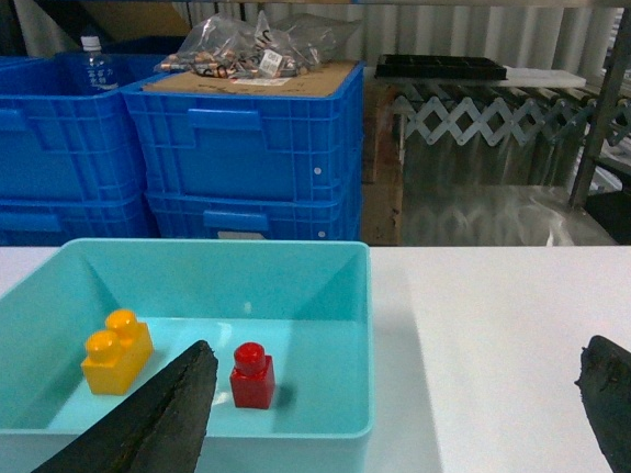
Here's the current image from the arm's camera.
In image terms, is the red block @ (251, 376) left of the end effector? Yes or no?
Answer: yes
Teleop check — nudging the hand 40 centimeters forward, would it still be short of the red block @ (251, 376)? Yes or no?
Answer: no
